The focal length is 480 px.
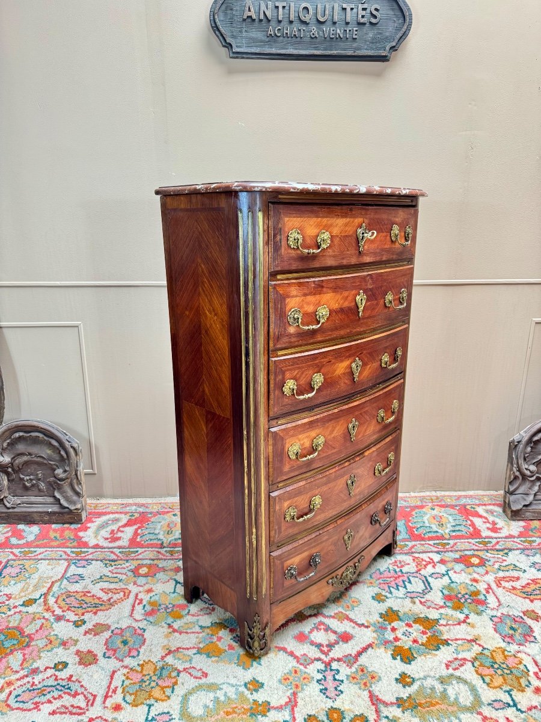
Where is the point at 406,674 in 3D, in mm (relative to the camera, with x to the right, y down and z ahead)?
(439, 1010, 1549)

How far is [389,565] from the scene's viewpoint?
208 cm

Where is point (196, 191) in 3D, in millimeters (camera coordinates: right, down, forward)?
(-211, -482, 1363)

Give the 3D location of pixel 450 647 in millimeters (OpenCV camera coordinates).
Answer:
(621, 986, 1657)

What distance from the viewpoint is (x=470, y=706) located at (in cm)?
145

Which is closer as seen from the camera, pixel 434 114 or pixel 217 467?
pixel 217 467

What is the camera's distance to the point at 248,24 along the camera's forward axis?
6.42ft

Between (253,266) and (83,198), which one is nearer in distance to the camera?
(253,266)

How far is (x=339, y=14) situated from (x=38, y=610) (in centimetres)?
263

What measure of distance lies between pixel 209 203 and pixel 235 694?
58.2 inches

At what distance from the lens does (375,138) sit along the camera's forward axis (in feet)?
7.04

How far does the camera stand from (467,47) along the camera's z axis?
2068 millimetres

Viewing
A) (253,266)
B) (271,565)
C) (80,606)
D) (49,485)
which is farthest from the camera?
(49,485)

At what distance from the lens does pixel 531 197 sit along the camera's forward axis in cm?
224

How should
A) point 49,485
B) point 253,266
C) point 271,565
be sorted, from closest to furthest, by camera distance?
point 253,266 < point 271,565 < point 49,485

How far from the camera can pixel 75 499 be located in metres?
2.34

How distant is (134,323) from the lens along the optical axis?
232 cm

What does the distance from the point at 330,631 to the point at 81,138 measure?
2235 millimetres

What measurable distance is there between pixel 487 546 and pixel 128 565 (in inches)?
63.3

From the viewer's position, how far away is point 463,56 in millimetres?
2076

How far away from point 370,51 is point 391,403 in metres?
1.47

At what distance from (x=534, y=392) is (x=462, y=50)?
1.66 m

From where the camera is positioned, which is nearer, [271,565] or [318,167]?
[271,565]
